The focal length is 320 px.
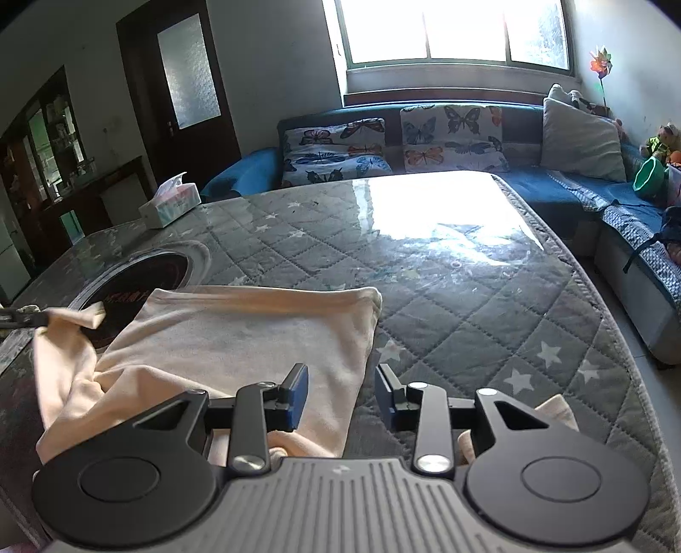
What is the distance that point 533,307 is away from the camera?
0.25 meters

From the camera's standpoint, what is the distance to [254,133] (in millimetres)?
1993

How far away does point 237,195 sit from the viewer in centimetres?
136.3

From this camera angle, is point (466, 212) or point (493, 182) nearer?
point (466, 212)

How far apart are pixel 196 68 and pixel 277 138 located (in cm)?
120.6

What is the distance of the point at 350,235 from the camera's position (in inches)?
16.34

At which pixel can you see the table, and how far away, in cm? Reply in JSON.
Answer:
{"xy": [468, 272], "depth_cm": 30.9}

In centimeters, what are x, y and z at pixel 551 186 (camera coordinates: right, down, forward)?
(109.2, -55.1, 130.1)

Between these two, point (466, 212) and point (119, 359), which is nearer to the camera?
point (119, 359)

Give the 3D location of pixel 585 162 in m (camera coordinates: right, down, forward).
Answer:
(1.498, -0.800, 1.370)

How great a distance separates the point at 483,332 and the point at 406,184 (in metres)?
0.38

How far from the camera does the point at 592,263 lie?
1252 millimetres

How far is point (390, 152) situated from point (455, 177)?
53.09 inches

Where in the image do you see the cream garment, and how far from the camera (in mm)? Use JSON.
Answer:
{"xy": [238, 340], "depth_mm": 273}

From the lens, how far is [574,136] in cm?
136.1

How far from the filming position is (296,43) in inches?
62.07

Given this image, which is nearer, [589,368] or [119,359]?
[589,368]

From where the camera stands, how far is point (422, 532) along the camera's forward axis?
0.122 ft

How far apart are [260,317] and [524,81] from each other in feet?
9.61
